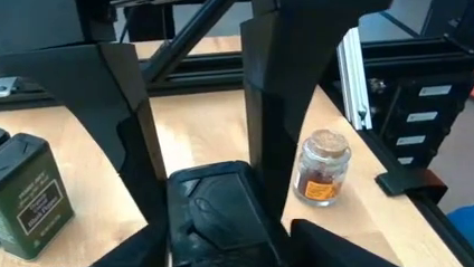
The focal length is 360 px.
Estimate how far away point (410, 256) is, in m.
0.279
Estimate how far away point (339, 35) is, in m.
0.089
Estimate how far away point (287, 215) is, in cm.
31.3
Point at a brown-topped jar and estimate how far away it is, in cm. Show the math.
Pixel: (323, 169)
Endpoints: (308, 204), (333, 131)
Apparent size = √((333 - 308)² + (204 - 131)²) = 77 px
Actual size ≈ 6.6 cm
Depth = focal length · actual size / apparent size = 360 · 6.6 / 77 = 30.9 cm
